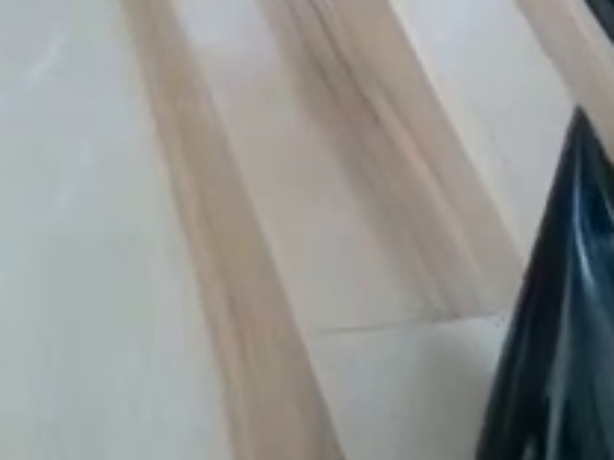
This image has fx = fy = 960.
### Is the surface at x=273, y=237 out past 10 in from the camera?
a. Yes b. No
b

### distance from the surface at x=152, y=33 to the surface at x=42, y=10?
0.6 in.

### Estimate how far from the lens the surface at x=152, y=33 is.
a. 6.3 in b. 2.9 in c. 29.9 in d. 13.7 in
a

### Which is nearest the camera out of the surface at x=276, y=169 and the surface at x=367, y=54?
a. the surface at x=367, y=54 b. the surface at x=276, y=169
b

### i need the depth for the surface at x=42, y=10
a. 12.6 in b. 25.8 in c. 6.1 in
c

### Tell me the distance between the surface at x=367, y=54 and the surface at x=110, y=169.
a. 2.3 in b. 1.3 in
a

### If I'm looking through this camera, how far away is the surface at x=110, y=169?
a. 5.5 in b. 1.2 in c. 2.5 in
a

